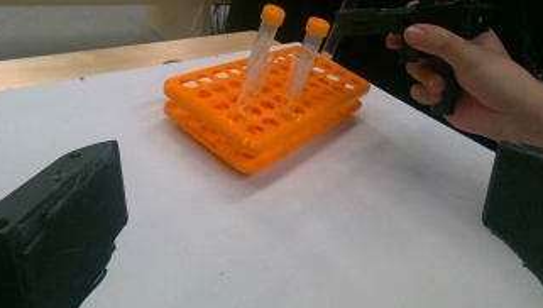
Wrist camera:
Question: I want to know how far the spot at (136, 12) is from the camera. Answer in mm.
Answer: 2225 mm from the camera.

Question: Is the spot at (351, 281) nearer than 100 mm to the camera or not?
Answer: no

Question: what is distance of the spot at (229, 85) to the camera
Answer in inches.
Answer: It's 14.7 in away.

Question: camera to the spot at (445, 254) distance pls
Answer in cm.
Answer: It's 33.1 cm away.

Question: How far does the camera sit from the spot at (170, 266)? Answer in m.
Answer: About 0.253 m from the camera.

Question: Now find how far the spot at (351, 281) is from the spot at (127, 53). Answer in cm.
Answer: 43.6 cm

